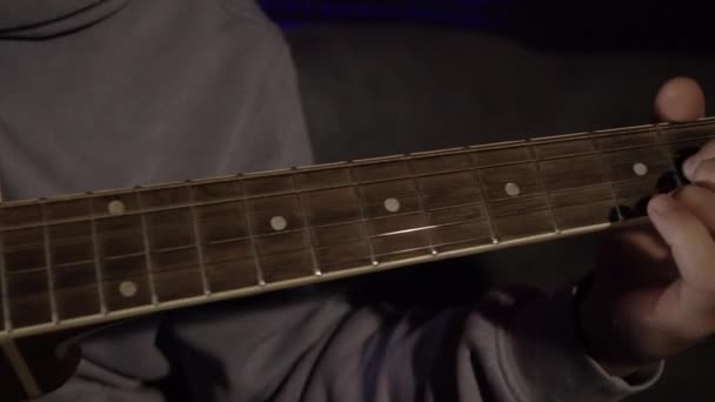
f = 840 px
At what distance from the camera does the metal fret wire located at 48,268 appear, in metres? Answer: 0.336
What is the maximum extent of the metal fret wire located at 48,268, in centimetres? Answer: 4.6
